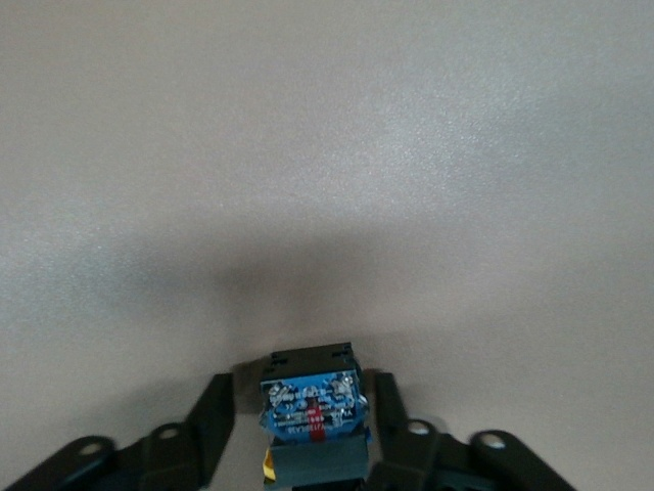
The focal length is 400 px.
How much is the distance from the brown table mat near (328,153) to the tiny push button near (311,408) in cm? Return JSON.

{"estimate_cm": 9.1}

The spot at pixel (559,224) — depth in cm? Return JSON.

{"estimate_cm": 15.0}

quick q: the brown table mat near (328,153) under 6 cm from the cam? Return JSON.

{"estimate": false}

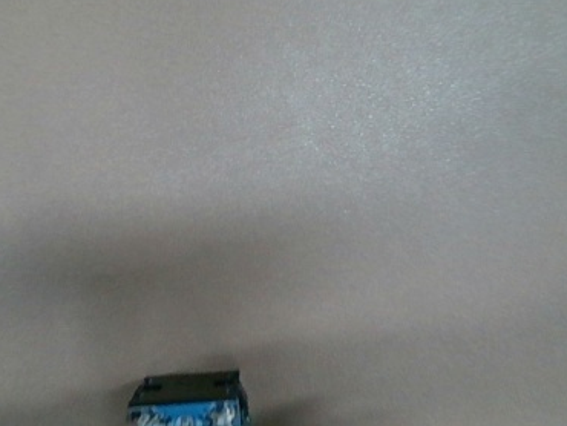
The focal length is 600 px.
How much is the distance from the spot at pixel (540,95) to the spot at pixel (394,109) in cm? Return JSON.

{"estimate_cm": 4.6}

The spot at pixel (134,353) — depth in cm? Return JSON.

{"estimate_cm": 19.2}

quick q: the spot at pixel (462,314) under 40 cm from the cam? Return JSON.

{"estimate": true}

